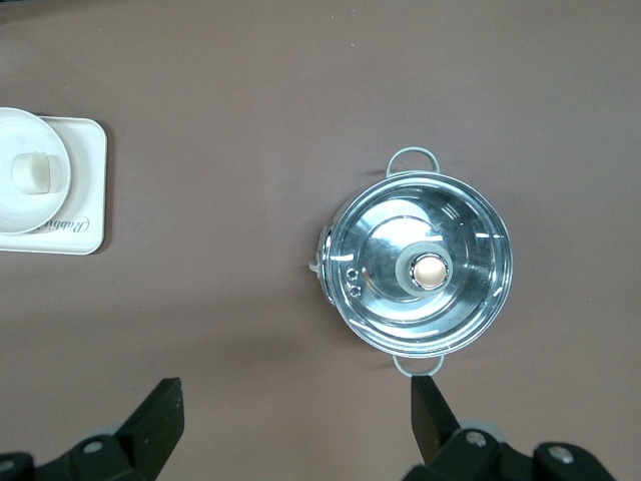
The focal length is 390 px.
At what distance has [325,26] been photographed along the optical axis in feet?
2.027

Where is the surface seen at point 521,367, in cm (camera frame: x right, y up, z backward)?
(33.0, -20.8, -64.0)

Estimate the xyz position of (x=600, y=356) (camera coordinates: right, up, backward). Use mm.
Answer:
(461, -190, -637)

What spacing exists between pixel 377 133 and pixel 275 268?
0.273 meters

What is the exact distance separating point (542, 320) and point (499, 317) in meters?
0.072

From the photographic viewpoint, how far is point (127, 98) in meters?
0.626

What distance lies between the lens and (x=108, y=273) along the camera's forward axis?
64.0 centimetres

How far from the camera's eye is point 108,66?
2.047ft

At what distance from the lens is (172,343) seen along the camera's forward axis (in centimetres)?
64.4

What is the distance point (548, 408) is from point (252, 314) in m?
0.518

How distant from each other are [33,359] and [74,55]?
0.508 m

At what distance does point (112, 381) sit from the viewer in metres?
0.648

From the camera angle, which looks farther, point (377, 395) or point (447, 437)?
point (377, 395)

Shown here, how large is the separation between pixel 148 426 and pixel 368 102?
0.591m

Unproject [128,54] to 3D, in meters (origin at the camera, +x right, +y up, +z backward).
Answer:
(-0.315, 0.304, -0.623)

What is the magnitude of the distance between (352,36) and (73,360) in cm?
70.6

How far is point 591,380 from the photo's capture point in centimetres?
63.9

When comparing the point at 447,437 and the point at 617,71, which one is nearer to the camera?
the point at 447,437

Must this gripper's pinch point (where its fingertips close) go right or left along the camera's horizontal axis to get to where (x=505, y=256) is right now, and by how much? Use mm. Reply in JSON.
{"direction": "right", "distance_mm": 255}

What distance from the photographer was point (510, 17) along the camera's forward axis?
2.015 ft

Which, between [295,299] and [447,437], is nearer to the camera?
[447,437]

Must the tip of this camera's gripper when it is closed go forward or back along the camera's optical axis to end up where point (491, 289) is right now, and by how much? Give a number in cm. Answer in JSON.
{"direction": "forward", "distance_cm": 35.8}

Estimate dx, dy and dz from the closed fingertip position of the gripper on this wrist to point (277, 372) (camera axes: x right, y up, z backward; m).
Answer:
(-0.064, -0.157, -0.480)

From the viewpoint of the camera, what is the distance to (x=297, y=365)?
2.111 feet

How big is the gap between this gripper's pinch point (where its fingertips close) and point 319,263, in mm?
385
